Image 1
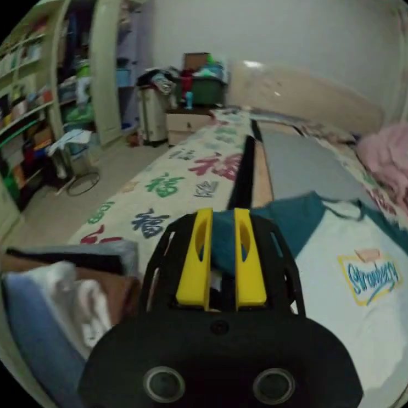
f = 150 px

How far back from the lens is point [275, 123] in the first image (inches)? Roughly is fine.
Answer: 45 inches.
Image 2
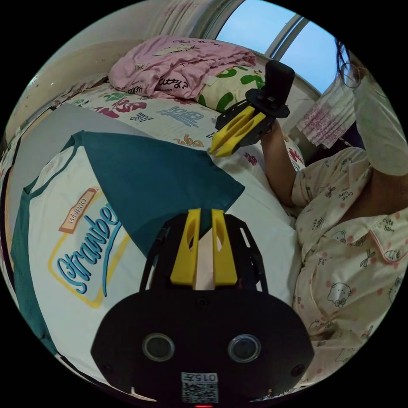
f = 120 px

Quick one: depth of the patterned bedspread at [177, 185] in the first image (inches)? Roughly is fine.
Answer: 17 inches.
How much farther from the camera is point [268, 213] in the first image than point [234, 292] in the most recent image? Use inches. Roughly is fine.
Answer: 11 inches.
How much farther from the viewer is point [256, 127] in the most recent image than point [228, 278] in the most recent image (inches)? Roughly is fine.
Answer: 4 inches.
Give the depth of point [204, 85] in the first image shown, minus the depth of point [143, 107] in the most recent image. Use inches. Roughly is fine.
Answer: 37 inches.
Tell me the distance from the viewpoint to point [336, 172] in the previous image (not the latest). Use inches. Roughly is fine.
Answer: 20 inches.
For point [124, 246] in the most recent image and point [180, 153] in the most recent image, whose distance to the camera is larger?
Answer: Point [180, 153] in the most recent image.
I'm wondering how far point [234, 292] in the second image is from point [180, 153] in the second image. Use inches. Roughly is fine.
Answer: 9 inches.
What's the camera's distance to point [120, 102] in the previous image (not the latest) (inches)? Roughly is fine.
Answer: 72 inches.
